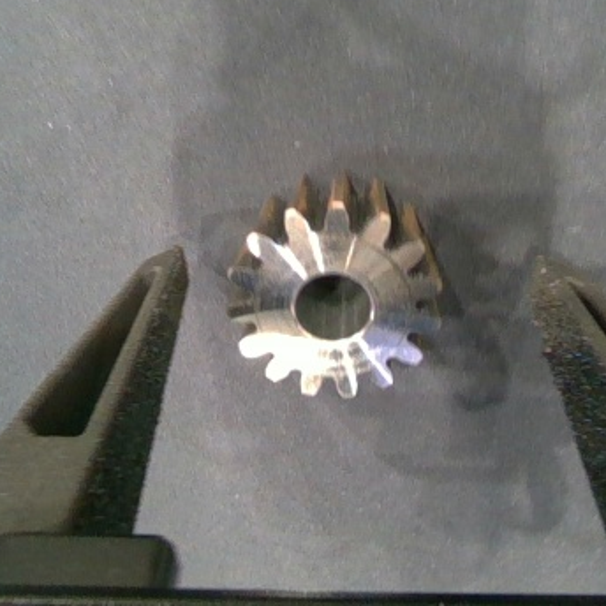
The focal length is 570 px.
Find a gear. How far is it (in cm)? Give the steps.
Position in the image: (332, 305)
Edges: (236, 287), (441, 287)
Apparent size = 441 - 236 = 205 px
True size ~ 4.0 cm
Distance from the camera = focal length * true size / apparent size = 570 * 4.0 / 205 = 11.1 cm
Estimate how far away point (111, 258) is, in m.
0.136
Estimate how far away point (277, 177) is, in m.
0.126
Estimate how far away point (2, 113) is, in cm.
12.4
